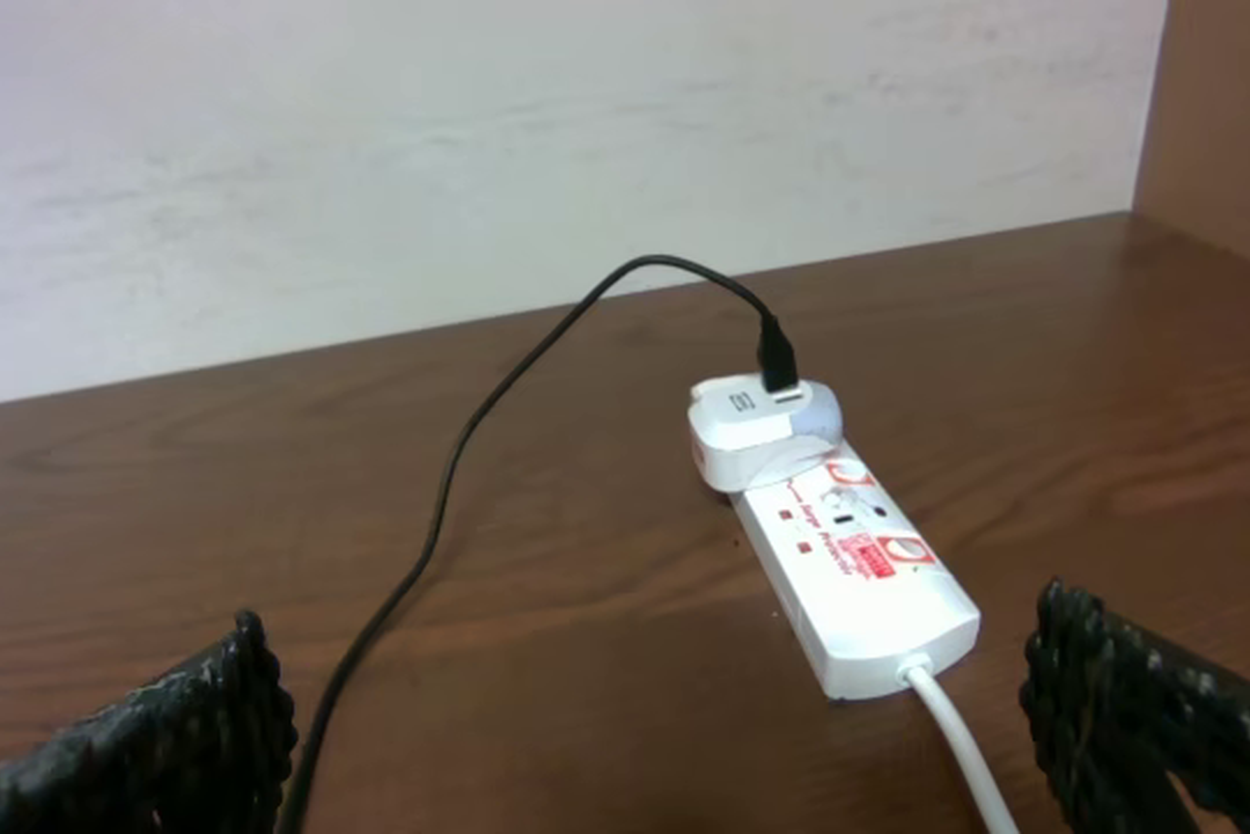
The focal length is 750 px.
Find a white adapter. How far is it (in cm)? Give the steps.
Pixel: (765, 432)
Edges: (692, 440), (840, 417)
Span in the image = √((840 − 692)² + (440 − 417)²) = 150 px
True span ≈ 6.8 cm
Distance from the camera = focal length × true span / span in the image = 750 × 6.8 / 150 = 34.0 cm
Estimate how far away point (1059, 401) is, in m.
0.419
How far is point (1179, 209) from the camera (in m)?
0.598
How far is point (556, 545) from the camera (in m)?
0.365
